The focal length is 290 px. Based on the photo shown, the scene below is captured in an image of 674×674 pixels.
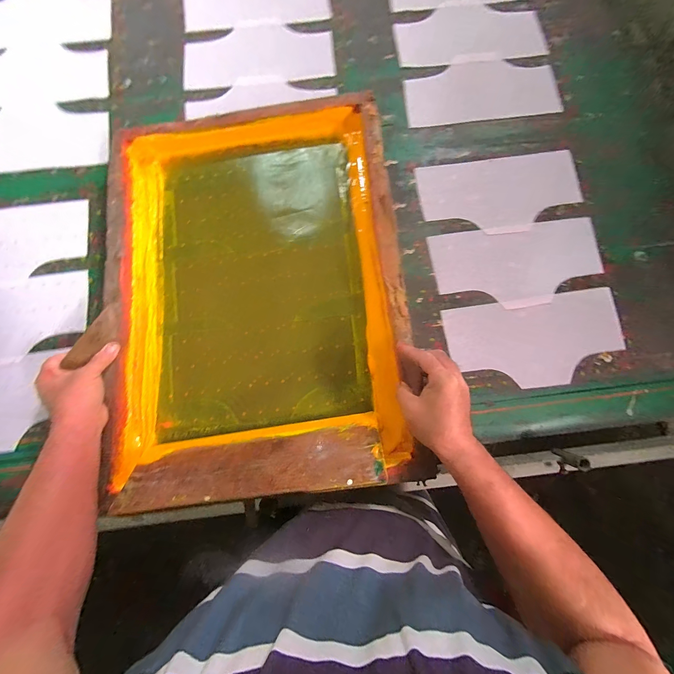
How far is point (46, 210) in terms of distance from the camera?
58.9 cm

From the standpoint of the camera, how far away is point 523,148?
613 mm

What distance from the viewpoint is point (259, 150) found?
23.60 inches

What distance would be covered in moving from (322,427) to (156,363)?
332 mm

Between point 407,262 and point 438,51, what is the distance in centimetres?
53.5

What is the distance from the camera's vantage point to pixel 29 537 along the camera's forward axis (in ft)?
1.077

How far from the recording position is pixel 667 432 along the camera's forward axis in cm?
54.3

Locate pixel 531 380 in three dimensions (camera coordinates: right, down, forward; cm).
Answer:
(35.8, 8.1, 53.4)

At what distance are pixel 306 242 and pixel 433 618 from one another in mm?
536

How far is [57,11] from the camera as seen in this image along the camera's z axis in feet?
2.348

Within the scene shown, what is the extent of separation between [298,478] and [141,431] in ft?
1.014

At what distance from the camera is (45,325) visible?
1.794 ft

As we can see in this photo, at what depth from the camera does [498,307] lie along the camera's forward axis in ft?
1.826

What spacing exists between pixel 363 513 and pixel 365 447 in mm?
86

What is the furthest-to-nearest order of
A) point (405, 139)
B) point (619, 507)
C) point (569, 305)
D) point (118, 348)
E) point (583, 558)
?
1. point (619, 507)
2. point (405, 139)
3. point (569, 305)
4. point (118, 348)
5. point (583, 558)

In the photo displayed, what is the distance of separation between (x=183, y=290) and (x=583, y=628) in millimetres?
690

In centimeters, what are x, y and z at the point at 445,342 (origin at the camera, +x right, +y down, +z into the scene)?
(20.5, 1.0, 54.4)

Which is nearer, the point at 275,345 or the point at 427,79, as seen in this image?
the point at 275,345

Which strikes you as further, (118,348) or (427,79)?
(427,79)

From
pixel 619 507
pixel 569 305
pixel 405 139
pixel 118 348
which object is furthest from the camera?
pixel 619 507

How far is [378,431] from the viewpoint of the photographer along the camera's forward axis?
441 mm

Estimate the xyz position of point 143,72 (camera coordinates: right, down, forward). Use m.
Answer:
(-0.443, -0.605, 0.661)

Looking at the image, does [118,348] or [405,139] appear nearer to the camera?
[118,348]
